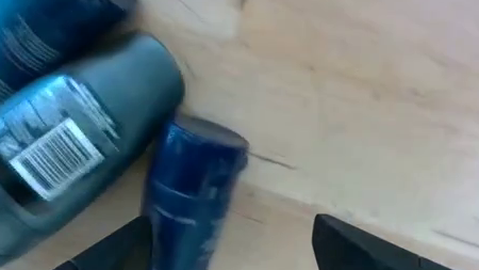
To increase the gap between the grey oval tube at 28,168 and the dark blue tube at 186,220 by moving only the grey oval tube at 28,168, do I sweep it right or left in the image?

left

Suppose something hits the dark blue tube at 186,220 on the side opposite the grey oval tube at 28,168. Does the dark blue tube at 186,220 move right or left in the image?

left

